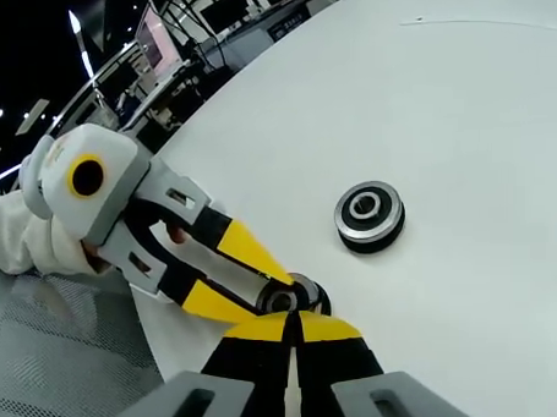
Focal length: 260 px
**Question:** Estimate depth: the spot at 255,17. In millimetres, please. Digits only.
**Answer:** 1994

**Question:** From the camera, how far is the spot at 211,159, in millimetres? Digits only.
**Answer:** 362

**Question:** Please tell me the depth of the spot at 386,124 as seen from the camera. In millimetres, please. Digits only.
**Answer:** 206

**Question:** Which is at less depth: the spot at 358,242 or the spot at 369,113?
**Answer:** spot at 358,242

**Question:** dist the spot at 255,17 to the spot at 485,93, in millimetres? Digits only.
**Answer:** 2558

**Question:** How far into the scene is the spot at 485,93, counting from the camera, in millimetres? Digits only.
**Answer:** 156

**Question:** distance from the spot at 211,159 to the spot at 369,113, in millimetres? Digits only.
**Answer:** 229

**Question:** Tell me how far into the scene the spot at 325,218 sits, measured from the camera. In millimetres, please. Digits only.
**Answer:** 184

